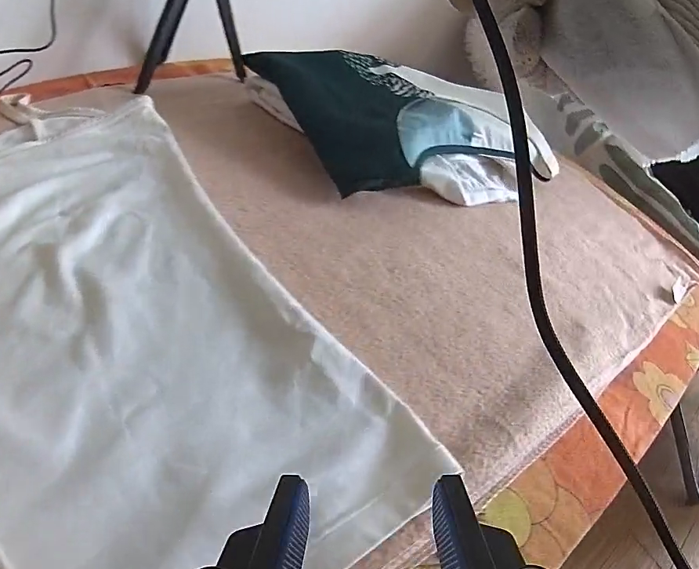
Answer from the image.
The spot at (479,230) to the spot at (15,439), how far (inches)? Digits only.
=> 13.1
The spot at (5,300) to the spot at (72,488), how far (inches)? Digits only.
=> 4.5
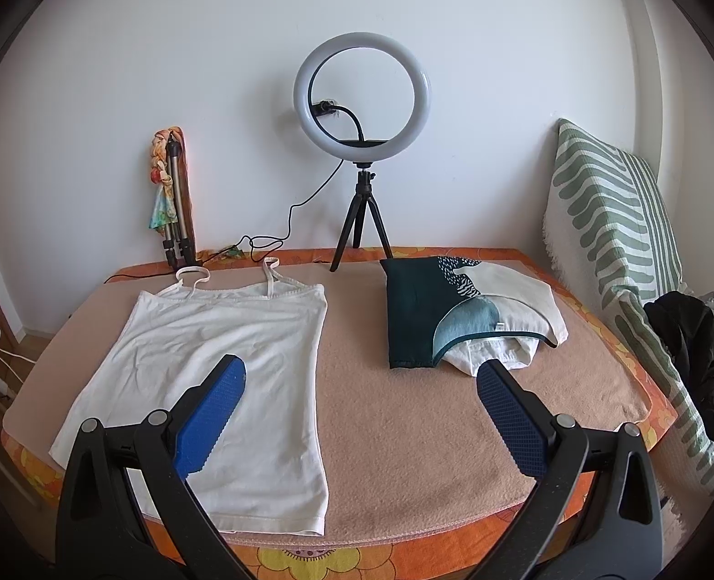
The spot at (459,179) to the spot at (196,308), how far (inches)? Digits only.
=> 25.1
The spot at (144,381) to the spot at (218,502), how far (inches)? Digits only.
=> 8.2
